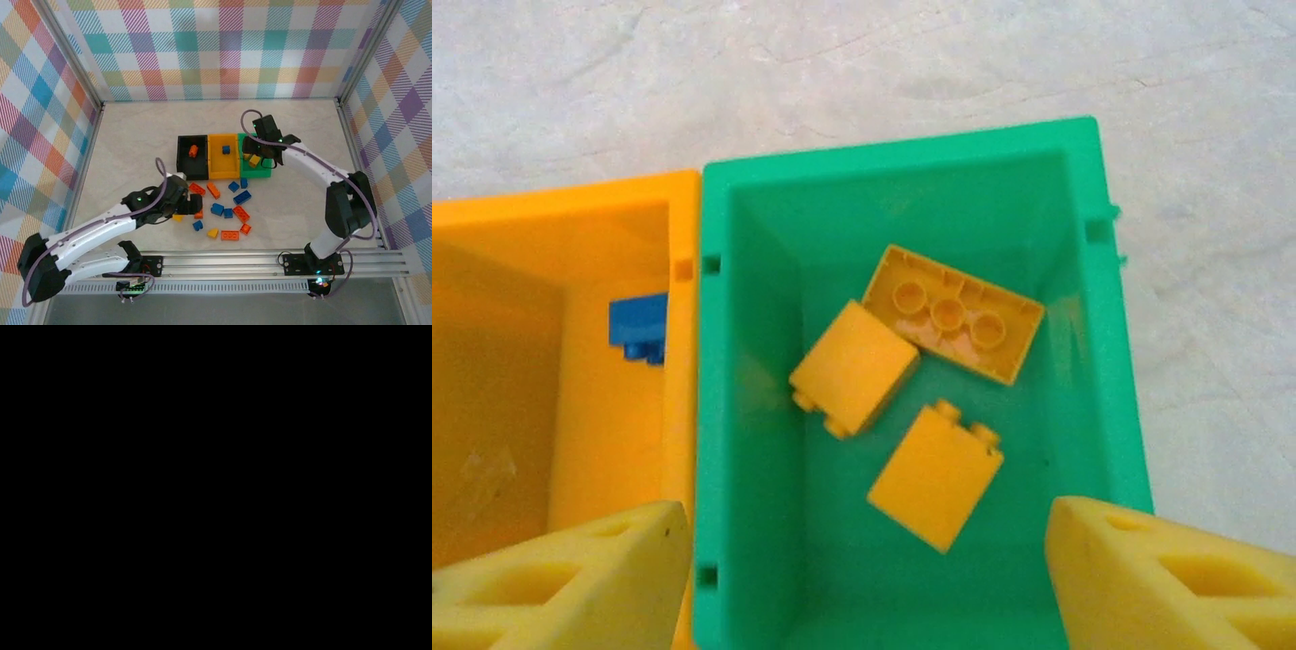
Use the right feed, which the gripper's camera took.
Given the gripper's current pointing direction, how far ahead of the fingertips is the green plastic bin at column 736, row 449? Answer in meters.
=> 0.056 m
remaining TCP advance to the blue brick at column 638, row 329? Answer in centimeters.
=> 12.2 cm
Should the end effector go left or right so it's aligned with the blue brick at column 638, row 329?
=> left
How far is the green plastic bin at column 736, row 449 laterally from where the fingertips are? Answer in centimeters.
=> left: 3.7 cm
